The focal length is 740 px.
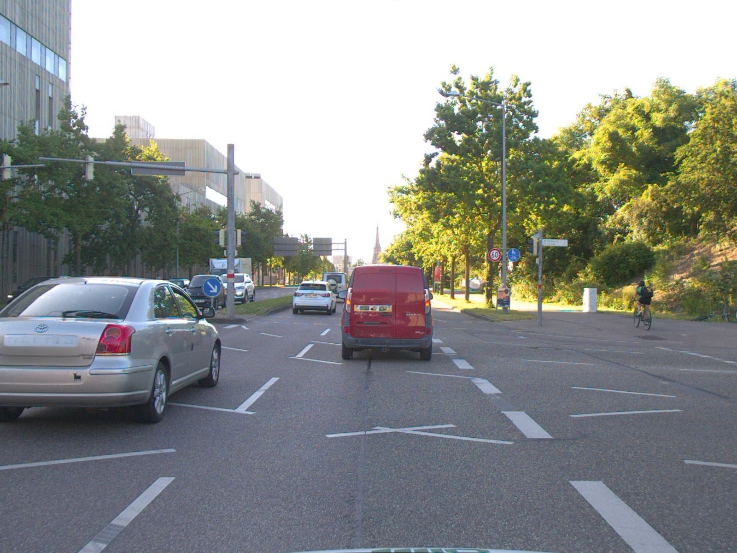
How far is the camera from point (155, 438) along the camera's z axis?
22.9 feet

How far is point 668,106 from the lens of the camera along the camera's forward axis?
1928 inches

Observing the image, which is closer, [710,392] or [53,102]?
[710,392]

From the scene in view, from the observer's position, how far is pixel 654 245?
42.4m

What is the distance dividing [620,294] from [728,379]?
27.2 metres

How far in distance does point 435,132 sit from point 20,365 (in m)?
34.1

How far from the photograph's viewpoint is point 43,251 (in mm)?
60362

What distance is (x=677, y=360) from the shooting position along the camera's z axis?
14675 millimetres

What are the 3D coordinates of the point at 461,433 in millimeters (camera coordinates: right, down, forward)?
(912, 1466, 7257)

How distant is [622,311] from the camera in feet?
110

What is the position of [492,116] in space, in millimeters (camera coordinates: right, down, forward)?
(6535, -8023, 38889)

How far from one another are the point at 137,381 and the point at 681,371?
30.6 feet

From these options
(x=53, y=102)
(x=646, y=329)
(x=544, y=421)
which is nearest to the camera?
(x=544, y=421)

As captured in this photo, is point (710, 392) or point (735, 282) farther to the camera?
point (735, 282)

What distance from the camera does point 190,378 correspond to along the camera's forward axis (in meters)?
9.04

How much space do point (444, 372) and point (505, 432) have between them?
4.87 metres

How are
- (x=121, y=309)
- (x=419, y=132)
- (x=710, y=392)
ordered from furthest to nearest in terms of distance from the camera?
(x=419, y=132) > (x=710, y=392) > (x=121, y=309)

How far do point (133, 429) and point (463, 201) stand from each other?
3468 centimetres

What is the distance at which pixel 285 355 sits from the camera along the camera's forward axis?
1477cm

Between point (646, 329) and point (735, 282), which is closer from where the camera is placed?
point (646, 329)

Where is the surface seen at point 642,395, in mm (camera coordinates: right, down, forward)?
(3661, 1508, 9832)

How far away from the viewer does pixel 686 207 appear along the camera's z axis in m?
43.3

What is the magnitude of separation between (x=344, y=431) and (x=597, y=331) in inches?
765
